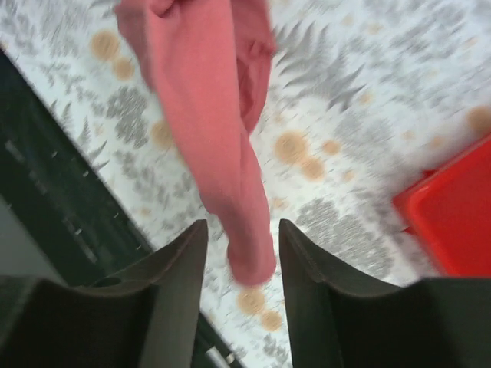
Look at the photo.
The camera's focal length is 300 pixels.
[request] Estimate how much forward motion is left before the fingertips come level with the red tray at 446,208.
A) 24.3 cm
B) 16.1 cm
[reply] B) 16.1 cm
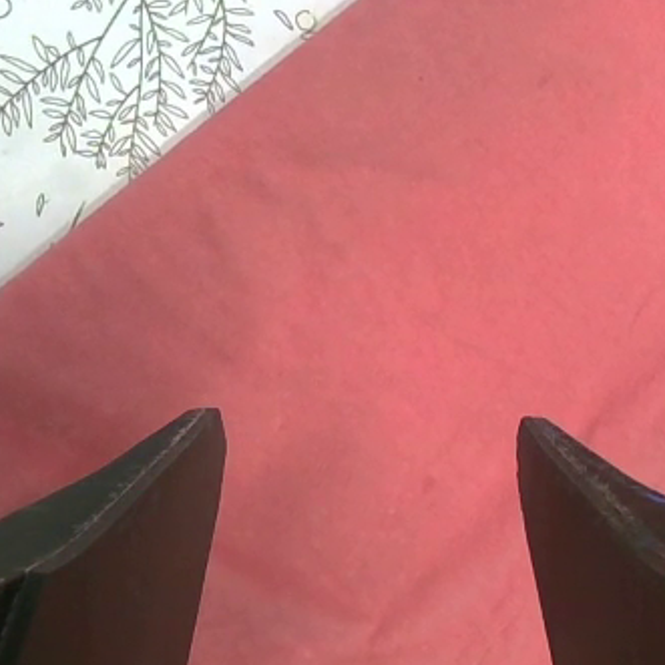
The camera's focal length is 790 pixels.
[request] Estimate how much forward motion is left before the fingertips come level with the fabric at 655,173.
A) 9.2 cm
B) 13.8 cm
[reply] B) 13.8 cm
